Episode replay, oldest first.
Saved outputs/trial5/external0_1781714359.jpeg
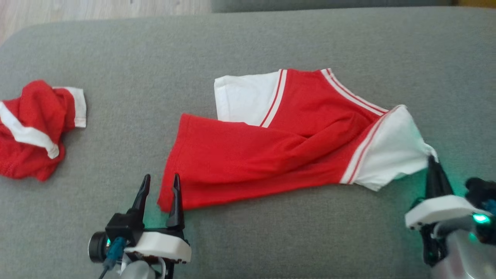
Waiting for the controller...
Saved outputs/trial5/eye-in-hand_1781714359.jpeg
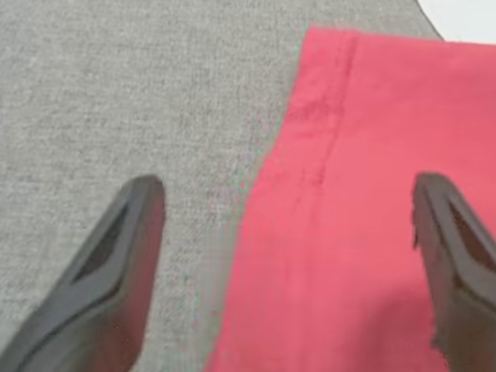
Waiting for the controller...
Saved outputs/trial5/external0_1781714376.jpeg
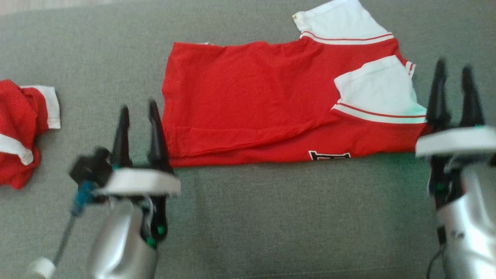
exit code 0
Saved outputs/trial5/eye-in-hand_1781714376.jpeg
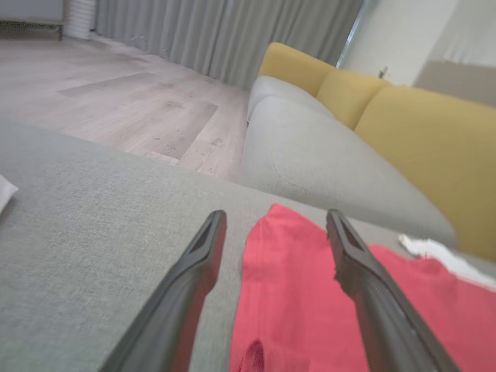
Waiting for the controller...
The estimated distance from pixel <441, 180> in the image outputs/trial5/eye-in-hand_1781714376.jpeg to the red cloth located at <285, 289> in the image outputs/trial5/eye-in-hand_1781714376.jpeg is 84 cm.
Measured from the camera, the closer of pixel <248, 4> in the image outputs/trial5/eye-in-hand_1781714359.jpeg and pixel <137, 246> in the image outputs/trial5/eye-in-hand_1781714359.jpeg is pixel <137, 246> in the image outputs/trial5/eye-in-hand_1781714359.jpeg.
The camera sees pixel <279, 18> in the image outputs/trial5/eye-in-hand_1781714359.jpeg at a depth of 24 cm.
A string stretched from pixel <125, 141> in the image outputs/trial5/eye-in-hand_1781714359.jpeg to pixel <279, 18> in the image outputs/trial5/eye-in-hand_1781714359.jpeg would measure 9 cm.
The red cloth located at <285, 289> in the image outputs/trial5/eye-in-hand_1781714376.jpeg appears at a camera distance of 18 cm.
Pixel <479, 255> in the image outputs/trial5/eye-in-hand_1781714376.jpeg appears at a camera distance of 58 cm.
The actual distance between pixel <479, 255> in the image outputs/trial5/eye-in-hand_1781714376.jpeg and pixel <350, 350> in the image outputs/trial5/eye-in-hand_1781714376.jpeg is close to 67 cm.
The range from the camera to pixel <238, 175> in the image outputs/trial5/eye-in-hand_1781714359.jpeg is 18 cm.
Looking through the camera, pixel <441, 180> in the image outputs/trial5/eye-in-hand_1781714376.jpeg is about 76 cm away.
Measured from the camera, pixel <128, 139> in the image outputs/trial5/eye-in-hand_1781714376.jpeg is 118 cm away.
